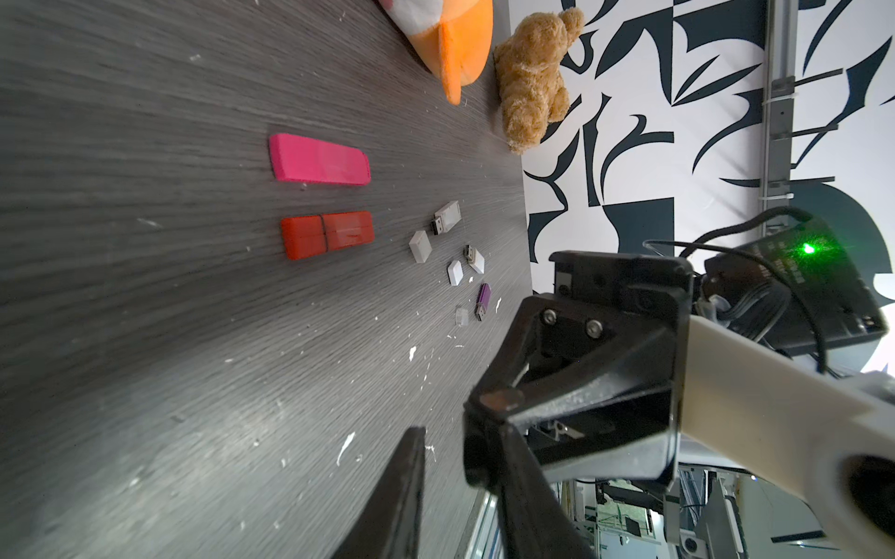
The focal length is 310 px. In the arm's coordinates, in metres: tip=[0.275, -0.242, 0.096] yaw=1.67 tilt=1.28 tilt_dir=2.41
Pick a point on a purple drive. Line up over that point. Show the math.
Purple drive: at (483, 299)
Where the gripper would land: (456, 445)
Gap right in the picture ~ 0.259 m
Gap up in the picture ~ 0.079 m
Picture right, in the arm's axes = (cos(yaw), sin(yaw)) = (cos(1.67), sin(1.67)) = (-0.099, 0.995)
Picture up, in the arm's axes = (-sin(yaw), cos(yaw)) = (-0.995, -0.099)
Move = gap right * picture right + gap up * picture up = 0.259 * (-0.099, 0.995) + 0.079 * (-0.995, -0.099) = (-0.104, 0.250) m
Goal = tip + move = (0.275, -0.242) + (-0.104, 0.250) = (0.171, 0.008) m
Distance to move = sqrt((-0.104)**2 + 0.250**2) = 0.271 m
Already lined up (within 0.02 m)? 0.271 >= 0.02, so no
